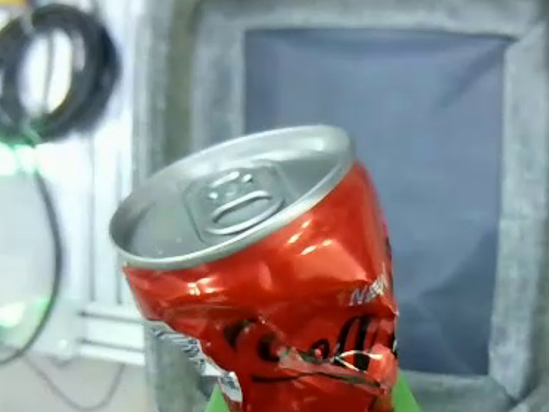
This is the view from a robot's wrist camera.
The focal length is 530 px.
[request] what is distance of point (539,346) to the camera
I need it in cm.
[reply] 27.6 cm
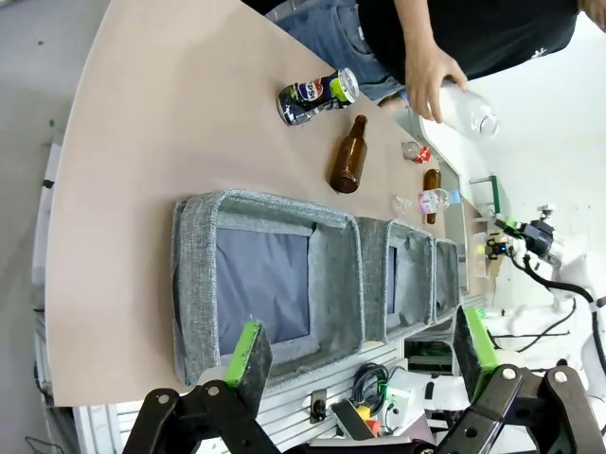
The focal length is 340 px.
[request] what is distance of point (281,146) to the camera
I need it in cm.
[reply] 54.5 cm
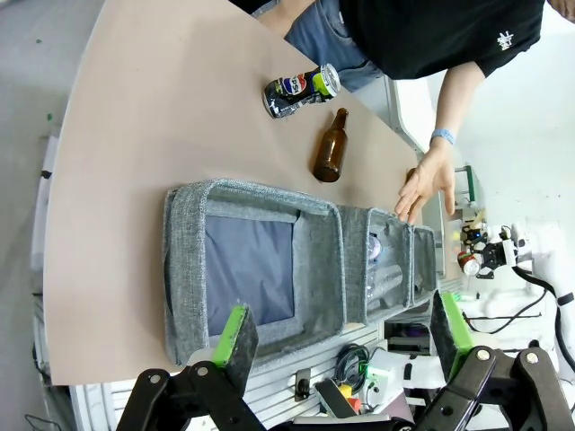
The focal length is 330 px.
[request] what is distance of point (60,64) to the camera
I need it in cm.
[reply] 93.1 cm
